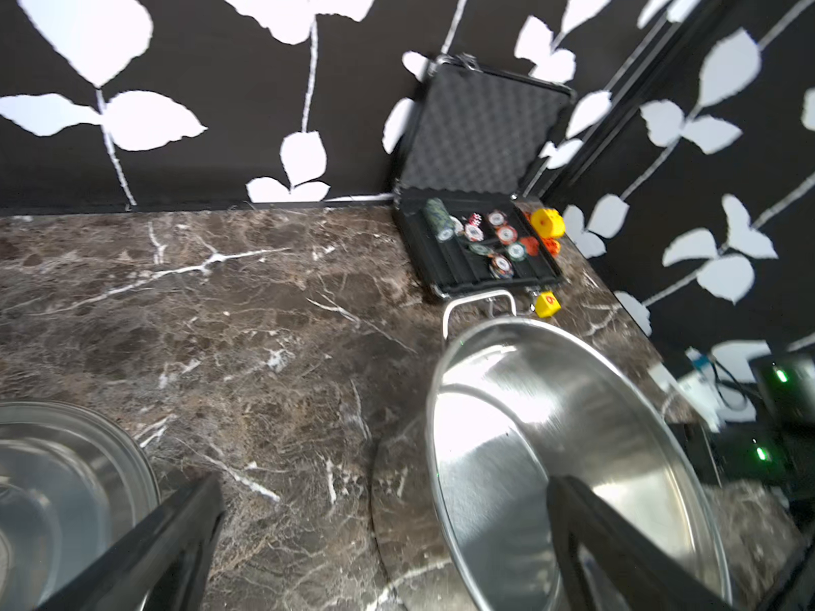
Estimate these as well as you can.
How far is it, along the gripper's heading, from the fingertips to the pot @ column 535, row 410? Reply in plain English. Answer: It's 25.9 centimetres.
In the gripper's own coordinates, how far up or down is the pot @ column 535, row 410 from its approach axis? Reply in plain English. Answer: Shift 22.5 centimetres down.
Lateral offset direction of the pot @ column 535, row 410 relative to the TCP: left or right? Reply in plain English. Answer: The answer is right.
